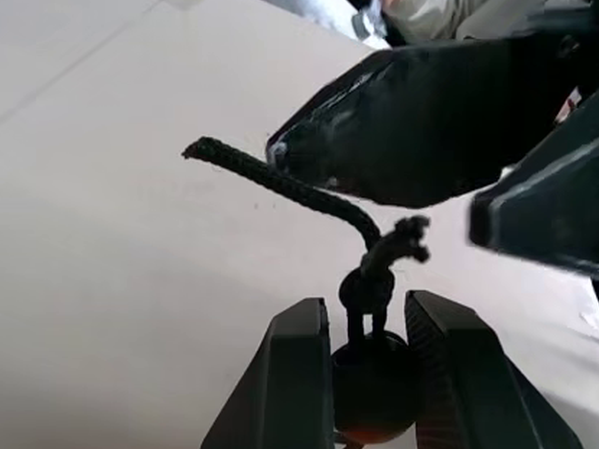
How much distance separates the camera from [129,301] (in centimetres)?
24.0

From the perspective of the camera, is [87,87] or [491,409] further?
[87,87]

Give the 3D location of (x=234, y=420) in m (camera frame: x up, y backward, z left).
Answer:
(-0.023, -0.066, 0.008)

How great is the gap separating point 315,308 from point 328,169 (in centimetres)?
2.6

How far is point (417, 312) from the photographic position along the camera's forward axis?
9.4 cm

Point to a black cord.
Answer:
[286, 184]

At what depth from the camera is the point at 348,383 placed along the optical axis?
0.087m

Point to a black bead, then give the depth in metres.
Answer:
(370, 383), 0.086 metres

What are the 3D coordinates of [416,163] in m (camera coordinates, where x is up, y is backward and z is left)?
(0.012, -0.116, -0.024)

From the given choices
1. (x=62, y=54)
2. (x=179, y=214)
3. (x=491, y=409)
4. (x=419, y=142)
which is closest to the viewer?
(x=491, y=409)

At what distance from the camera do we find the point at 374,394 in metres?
0.086

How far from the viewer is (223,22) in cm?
50.4

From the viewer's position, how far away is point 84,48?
0.393 m

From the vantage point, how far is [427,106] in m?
0.112

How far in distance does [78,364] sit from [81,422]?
0.080ft

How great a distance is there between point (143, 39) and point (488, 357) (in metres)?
0.415

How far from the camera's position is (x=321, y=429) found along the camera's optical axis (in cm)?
6.3

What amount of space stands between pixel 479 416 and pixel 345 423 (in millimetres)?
28

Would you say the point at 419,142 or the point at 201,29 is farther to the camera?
the point at 201,29
